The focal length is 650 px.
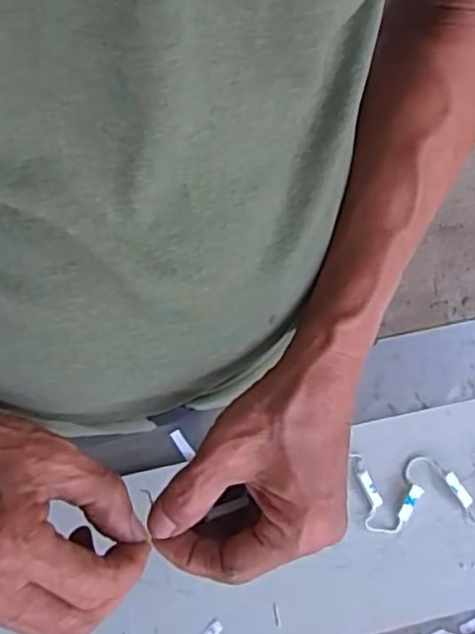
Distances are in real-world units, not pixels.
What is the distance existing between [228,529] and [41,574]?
107 millimetres

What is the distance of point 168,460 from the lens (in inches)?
19.23

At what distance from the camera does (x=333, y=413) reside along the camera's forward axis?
317 millimetres

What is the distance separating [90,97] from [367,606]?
38.6 centimetres

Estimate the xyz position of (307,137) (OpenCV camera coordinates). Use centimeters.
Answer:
(3.2, -8.2, 29.1)

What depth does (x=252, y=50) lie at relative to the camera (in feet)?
0.767

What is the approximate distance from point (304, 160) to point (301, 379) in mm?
104

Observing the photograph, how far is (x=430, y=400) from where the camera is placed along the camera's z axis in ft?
1.644

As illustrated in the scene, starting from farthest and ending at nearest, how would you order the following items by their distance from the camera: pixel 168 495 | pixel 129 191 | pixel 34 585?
pixel 168 495
pixel 34 585
pixel 129 191

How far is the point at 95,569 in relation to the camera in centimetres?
29.3

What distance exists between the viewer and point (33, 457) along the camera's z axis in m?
0.308

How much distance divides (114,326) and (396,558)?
0.292 metres

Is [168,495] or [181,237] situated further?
[168,495]

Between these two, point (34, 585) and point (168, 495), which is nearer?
point (34, 585)

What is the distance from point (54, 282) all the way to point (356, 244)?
15.5 centimetres

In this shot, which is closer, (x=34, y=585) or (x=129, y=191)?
(x=129, y=191)

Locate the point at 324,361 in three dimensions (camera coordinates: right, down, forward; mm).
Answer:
(43, 21, 318)

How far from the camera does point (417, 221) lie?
33.9 cm

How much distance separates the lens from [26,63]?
20.9 cm

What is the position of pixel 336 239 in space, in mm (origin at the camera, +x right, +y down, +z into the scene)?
(53, -42, 344)

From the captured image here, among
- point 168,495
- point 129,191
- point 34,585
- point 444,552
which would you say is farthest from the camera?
point 444,552

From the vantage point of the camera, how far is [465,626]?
452mm

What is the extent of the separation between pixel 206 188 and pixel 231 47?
62 millimetres
